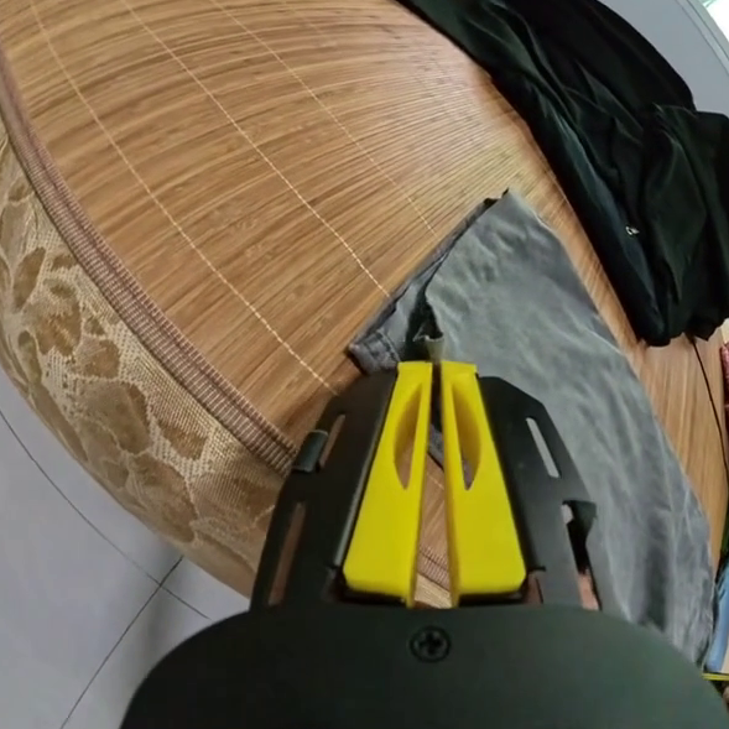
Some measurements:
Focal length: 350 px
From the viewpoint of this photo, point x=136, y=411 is 23 cm away.
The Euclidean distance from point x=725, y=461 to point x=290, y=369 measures 186 cm.
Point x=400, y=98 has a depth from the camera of 40 cm.
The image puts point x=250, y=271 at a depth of 27 cm.
